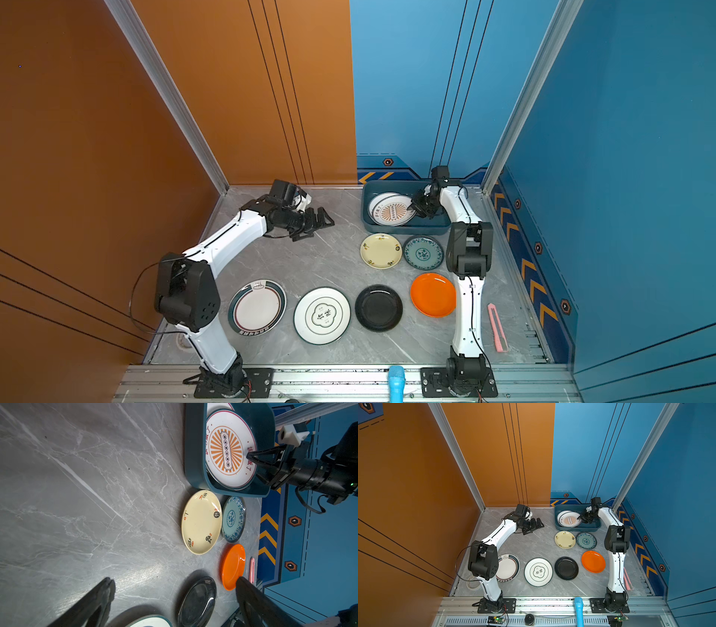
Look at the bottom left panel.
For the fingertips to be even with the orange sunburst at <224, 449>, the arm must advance 12 inches.
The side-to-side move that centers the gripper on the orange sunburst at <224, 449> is 5 inches to the right.
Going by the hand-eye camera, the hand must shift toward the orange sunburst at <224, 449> up.
